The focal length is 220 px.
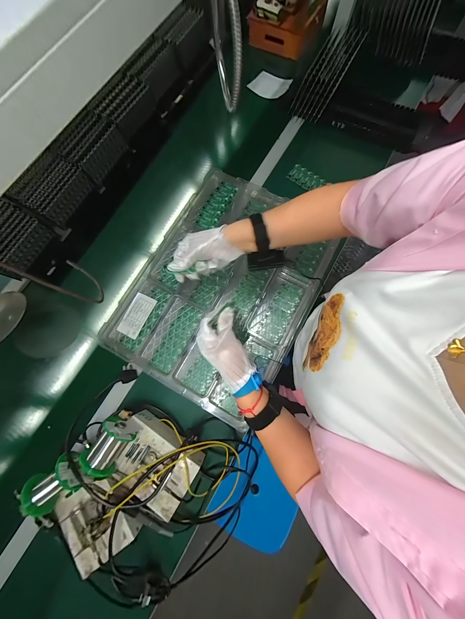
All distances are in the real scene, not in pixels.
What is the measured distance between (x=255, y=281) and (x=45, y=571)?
3.026 feet

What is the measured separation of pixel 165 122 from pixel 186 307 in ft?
2.246

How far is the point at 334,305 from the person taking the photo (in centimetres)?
26.3

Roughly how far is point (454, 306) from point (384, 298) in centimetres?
5.0

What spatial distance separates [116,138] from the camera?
0.651 meters

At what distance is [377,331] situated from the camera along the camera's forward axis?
210 mm

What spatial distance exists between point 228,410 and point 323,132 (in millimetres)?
878

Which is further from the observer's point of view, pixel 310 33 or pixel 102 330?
pixel 310 33

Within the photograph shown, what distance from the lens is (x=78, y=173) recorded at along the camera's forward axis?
0.607 m

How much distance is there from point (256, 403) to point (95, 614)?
0.776 metres

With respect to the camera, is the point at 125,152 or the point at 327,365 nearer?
the point at 327,365

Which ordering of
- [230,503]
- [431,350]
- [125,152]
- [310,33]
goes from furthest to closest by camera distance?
[310,33], [125,152], [230,503], [431,350]

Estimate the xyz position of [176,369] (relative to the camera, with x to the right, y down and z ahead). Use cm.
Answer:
(-12.7, 13.7, 50.3)

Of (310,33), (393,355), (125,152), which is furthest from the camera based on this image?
(310,33)

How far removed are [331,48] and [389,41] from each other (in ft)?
1.052

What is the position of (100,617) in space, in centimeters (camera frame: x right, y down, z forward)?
(-33.2, 77.5, 57.1)

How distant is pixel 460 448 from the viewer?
14.1cm

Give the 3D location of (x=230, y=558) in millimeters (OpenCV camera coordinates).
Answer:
(-14, 1509, 1365)

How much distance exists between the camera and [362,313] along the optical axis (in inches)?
8.86

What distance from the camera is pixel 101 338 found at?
0.530 meters

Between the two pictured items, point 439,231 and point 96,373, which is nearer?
point 439,231

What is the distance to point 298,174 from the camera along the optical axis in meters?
0.676

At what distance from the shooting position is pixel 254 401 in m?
0.320
